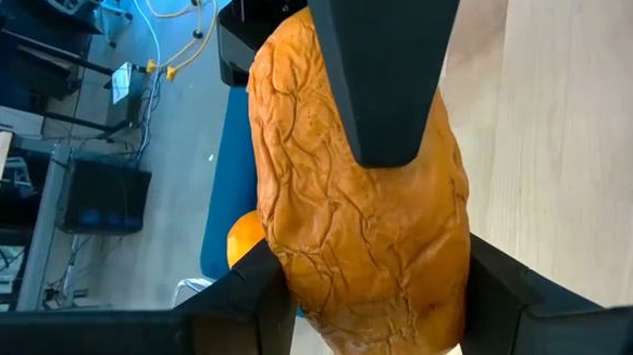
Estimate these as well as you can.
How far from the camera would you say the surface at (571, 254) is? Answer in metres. Approx. 0.242m.
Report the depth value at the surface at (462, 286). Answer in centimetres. Approx. 7.7cm.
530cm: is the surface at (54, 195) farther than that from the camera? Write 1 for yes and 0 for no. 0
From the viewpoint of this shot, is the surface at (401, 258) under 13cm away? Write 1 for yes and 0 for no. 1
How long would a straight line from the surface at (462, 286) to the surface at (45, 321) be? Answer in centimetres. Approx. 7.3cm.
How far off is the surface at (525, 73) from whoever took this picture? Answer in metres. Approx. 0.284m.
